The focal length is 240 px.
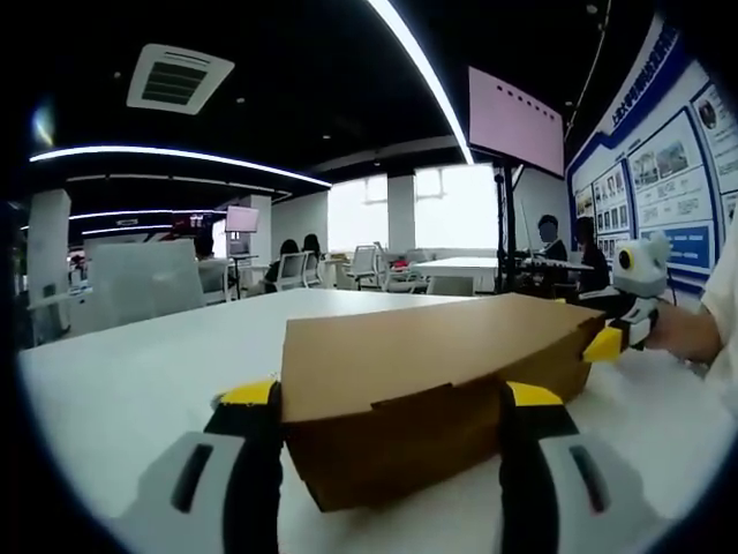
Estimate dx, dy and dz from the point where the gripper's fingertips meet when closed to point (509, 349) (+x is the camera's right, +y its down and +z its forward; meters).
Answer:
(0.082, -0.005, 0.017)

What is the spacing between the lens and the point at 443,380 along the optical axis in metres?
0.11

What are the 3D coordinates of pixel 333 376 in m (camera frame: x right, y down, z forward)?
(-0.027, 0.049, 0.114)

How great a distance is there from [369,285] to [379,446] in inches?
186.63

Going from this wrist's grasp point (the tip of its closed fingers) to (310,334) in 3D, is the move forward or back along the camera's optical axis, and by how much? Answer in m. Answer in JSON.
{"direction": "forward", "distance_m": 0.050}

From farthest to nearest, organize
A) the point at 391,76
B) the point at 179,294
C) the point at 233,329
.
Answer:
the point at 391,76, the point at 179,294, the point at 233,329

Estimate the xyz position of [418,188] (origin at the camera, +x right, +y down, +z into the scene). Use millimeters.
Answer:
(656, -1970, 4997)

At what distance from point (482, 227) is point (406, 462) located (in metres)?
4.97

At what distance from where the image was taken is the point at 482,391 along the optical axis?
0.12 meters

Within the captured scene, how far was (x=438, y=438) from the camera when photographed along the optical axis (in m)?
0.11

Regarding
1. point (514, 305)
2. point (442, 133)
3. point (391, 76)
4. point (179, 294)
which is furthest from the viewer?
point (442, 133)

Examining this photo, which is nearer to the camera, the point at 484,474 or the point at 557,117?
the point at 484,474

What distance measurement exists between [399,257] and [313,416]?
5.11m

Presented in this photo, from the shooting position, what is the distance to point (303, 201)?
19.022ft

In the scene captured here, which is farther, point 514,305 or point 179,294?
point 179,294

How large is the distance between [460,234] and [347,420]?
16.421ft

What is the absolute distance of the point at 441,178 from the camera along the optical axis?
4765mm

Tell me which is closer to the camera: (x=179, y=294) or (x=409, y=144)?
(x=179, y=294)

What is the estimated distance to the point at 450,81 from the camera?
2.02 meters

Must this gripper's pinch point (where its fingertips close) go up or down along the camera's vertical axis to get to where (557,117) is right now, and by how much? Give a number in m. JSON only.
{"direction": "up", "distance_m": 0.851}

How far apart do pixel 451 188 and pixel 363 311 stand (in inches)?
186.65

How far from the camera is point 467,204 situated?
4.63 m

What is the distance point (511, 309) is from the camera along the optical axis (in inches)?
9.18

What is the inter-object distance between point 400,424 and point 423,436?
19mm

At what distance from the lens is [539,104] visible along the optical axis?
2.377 ft

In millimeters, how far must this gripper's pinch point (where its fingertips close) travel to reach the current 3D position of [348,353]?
29

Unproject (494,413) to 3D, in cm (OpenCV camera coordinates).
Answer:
(6.6, 8.3, 12.3)
